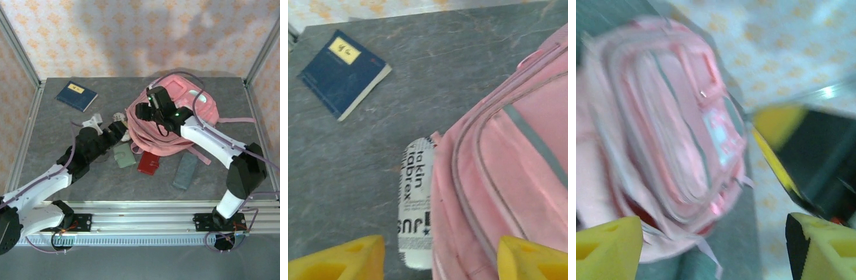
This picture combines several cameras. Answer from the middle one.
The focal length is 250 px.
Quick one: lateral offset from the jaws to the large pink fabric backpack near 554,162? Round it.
Right by 9 cm
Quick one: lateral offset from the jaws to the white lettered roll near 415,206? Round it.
Left by 3 cm
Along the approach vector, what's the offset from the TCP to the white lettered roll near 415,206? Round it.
17 cm
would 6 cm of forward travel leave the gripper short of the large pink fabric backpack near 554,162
Yes
